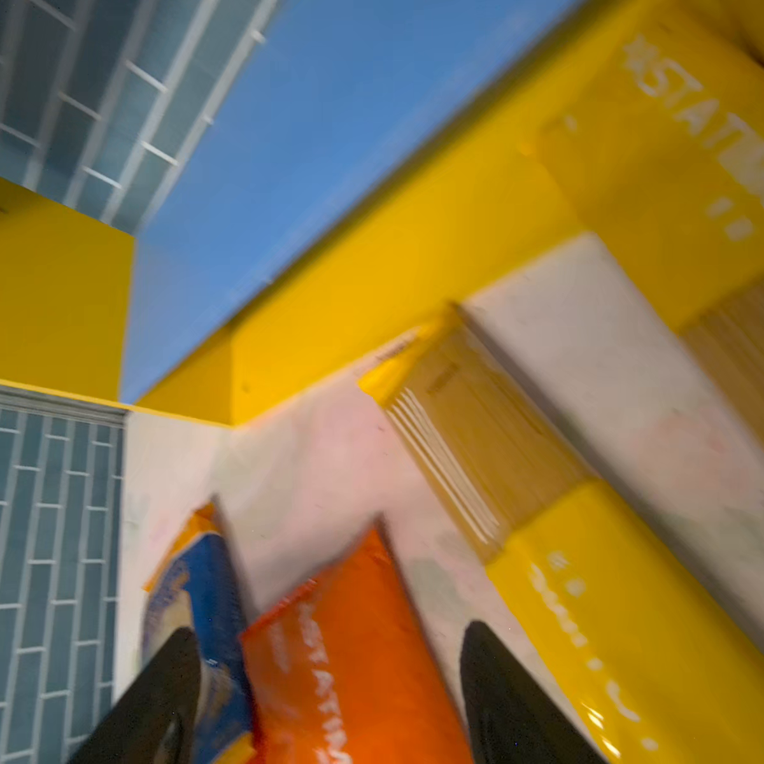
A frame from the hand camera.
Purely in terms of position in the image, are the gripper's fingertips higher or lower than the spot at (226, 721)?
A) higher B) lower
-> A
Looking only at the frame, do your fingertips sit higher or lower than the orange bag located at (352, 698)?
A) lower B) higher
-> B
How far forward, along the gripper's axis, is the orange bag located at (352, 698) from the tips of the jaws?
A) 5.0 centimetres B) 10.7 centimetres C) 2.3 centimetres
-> B
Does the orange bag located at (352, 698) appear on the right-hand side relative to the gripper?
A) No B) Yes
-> B
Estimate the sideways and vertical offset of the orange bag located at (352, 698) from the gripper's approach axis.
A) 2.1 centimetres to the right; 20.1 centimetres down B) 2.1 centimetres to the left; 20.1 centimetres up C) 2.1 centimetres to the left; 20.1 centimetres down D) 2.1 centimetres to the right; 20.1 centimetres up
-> A
